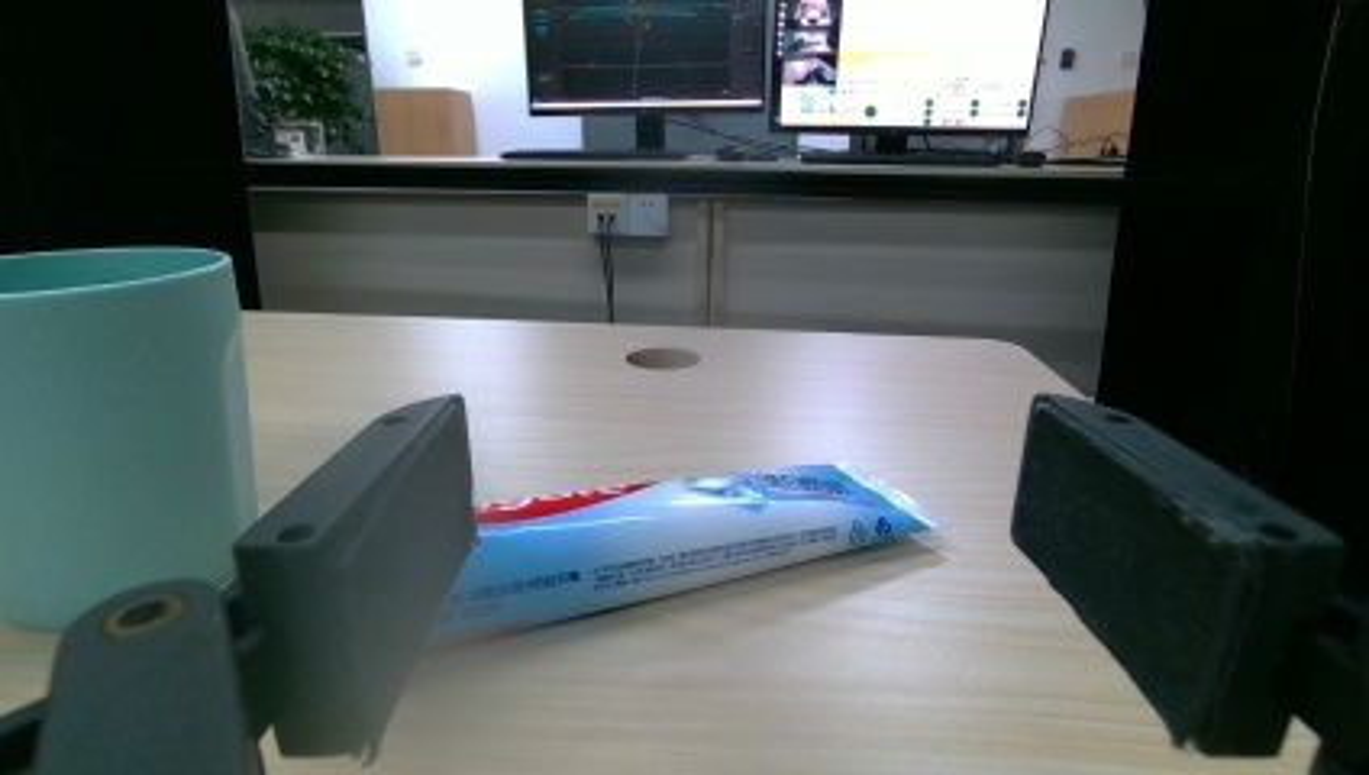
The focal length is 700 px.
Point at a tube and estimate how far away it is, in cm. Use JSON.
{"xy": [679, 534], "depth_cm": 21.4}
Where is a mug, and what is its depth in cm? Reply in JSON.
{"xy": [124, 421], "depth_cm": 18.6}
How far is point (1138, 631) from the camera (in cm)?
7.5
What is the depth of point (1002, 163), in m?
1.428
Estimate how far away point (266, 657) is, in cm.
6.3
